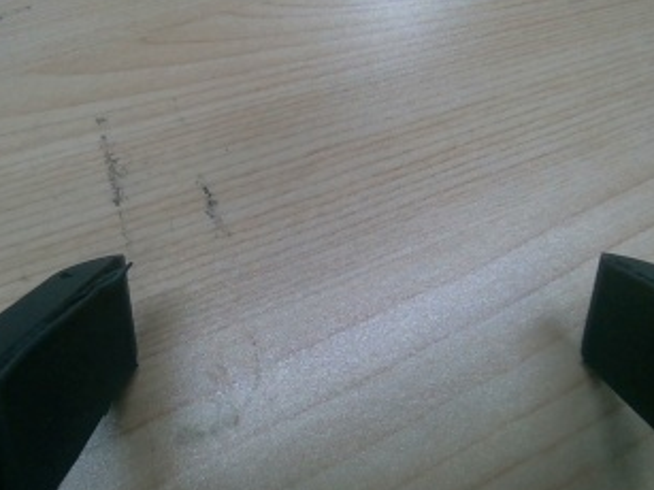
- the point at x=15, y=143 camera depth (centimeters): 11.9
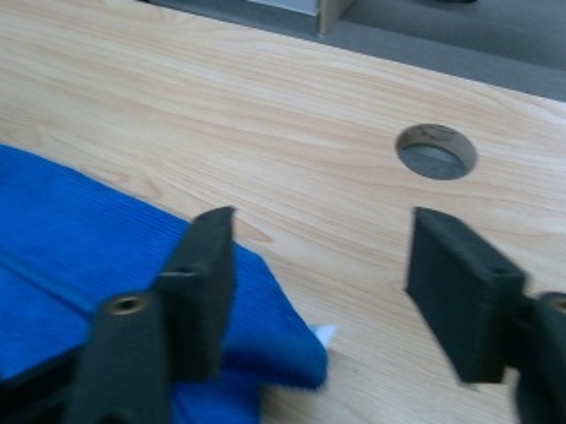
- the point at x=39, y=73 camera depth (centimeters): 30.3
